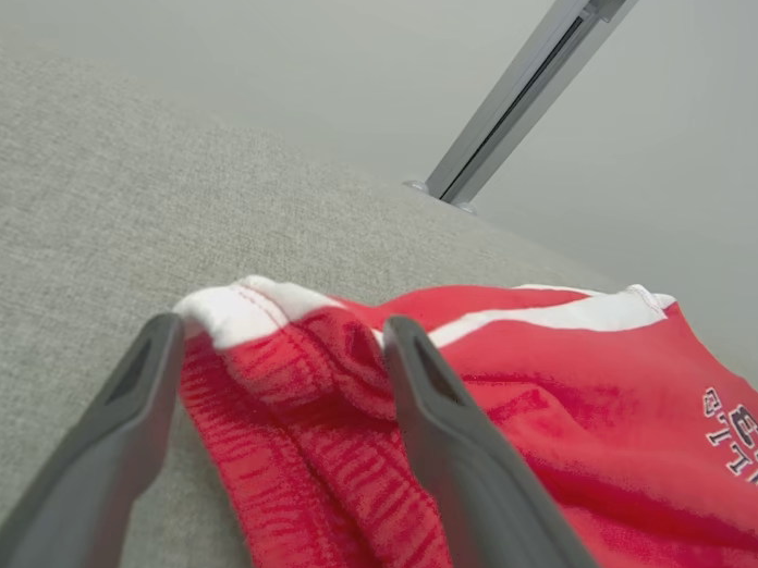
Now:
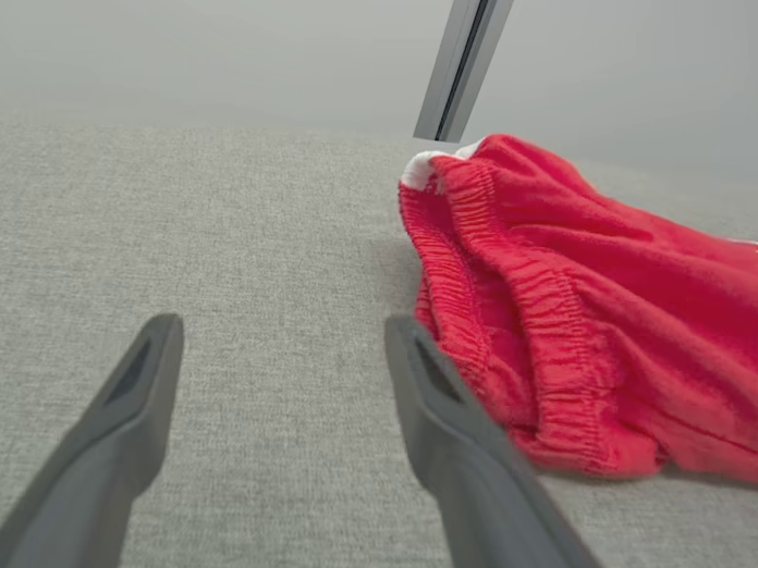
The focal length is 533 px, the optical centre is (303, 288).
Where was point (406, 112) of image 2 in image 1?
[428, 155]
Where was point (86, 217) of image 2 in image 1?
[58, 256]
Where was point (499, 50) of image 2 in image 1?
[542, 122]
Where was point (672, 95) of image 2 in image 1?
[687, 219]
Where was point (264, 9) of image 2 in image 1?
out of view
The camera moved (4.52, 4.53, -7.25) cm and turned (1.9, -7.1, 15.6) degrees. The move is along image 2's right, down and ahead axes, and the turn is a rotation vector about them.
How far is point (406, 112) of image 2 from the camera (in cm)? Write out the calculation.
Match in image 1: (428, 155)
Lens distortion: small
With the camera's turn undone = (428, 155) rotated by (-1.9, 7.1, -15.6) degrees = (458, 131)
Shift in x = 458 - 406 = 52 px
Pixels from centre = 458 - 303 = 155 px
Depth = (focal length * move right - pixels from centre * move ahead) / shift = (533 * 4.52 - 155 * (-7.25)) / 52 = (2409.16 - (-1123.75)) / 52 = 3532.91 / 52 = 67.9 cm
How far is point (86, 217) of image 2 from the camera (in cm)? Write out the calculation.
Match in image 1: (58, 256)
Lens distortion: small
With the camera's turn undone = (58, 256) rotated by (-1.9, 7.1, -15.6) degrees = (136, 330)
Shift in y = 330 - 217 = 113 px
Pixels from centre = 330 - 288 = 42 px
Depth = (focal length * move down - pixels from centre * move ahead) / shift = (533 * 4.53 - 42 * (-7.25)) / 113 = (2414.49 - (-304.5)) / 113 = 2718.99 / 113 = 24.1 cm
